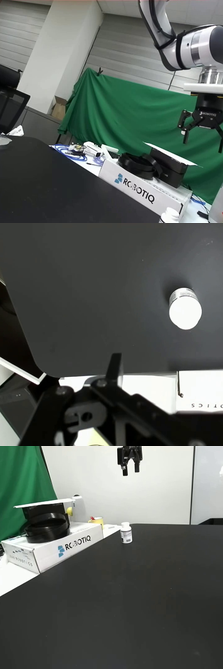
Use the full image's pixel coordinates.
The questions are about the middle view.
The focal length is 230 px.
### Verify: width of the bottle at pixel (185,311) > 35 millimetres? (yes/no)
yes

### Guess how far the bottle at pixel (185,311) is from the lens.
about 15.0 inches

